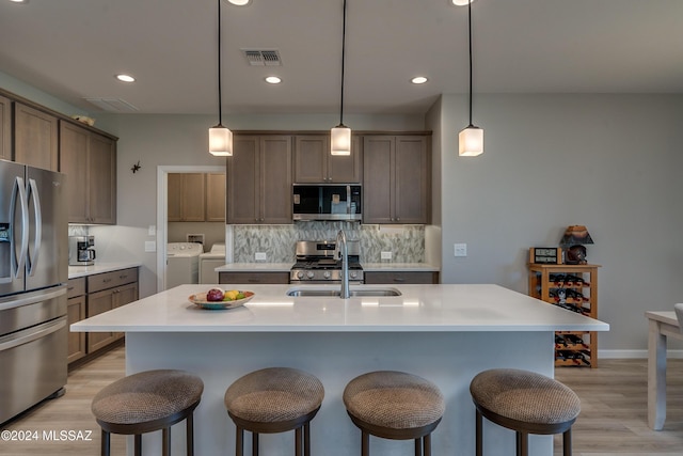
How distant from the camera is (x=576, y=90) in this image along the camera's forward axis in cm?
358

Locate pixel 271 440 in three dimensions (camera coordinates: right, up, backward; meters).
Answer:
(-0.36, -1.08, -1.84)

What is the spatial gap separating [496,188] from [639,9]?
1723 millimetres

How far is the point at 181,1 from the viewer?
2195 millimetres

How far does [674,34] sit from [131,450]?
14.1 ft

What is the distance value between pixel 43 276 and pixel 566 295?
14.7 feet

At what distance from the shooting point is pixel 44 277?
268 cm

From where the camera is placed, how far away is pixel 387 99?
3857mm

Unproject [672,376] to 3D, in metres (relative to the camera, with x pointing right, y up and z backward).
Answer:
(2.97, -1.33, -3.24)

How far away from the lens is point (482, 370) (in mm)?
1854

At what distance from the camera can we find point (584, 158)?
3668 mm

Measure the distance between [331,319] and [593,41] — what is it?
280 cm

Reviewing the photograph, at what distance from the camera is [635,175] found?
12.0ft

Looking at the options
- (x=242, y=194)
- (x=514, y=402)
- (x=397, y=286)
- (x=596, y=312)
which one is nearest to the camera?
(x=514, y=402)

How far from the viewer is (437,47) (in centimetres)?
276

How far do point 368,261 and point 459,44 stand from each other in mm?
2510

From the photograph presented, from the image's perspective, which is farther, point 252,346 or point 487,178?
point 487,178

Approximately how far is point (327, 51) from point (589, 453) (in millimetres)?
3183

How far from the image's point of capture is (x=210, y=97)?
3.79 metres

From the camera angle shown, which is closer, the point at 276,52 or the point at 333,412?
the point at 333,412

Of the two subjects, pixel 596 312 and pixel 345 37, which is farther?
pixel 596 312

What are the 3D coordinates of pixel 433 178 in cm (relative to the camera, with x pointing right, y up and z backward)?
(102, 54, -401)

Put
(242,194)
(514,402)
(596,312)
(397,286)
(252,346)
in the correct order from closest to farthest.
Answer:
(514,402) < (252,346) < (397,286) < (596,312) < (242,194)
